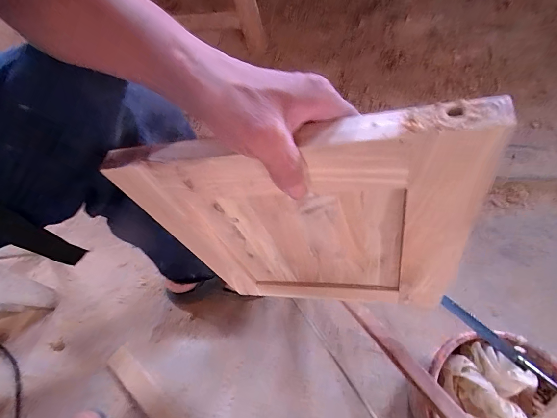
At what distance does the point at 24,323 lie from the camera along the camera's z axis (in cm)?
65.7

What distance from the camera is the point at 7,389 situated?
1.982ft

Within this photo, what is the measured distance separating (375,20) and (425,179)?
1099 millimetres

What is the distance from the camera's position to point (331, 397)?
570 mm

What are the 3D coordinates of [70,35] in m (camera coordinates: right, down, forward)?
(-0.161, -0.134, 0.221)

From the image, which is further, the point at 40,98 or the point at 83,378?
the point at 83,378

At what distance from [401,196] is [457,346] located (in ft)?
1.201

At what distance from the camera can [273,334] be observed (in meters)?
0.624

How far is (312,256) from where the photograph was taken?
369mm

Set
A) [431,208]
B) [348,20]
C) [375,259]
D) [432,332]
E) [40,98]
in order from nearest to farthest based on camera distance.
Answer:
[431,208] → [40,98] → [375,259] → [432,332] → [348,20]

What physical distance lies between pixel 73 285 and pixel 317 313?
22.67 inches

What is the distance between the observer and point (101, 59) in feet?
0.738

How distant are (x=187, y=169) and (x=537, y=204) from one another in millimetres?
887

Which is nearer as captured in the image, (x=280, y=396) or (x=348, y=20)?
(x=280, y=396)

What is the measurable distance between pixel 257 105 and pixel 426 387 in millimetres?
456

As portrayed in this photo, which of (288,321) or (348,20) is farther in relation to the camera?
(348,20)

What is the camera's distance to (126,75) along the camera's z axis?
0.227m

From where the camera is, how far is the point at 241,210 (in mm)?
307

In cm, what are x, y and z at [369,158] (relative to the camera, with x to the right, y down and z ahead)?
(6.6, -3.6, 20.7)

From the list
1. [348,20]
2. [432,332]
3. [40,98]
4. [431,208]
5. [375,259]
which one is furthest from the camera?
[348,20]

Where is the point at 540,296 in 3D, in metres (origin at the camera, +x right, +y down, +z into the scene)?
(0.608, 0.203, 0.664)

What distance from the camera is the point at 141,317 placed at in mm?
653

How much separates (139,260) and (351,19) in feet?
3.740
